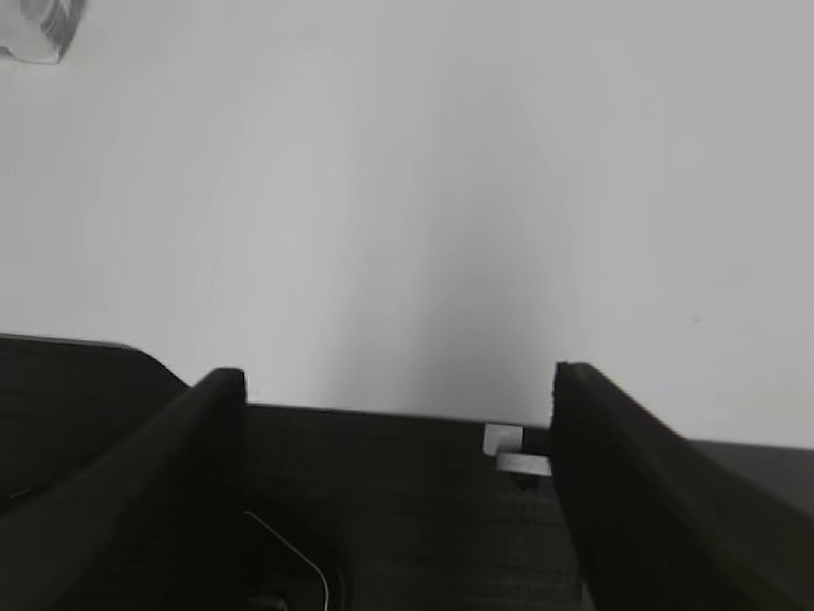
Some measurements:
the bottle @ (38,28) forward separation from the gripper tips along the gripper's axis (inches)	10.3
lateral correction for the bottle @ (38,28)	left
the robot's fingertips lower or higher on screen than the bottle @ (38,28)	lower
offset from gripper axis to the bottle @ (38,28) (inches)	left: 7.3, then up: 2.3
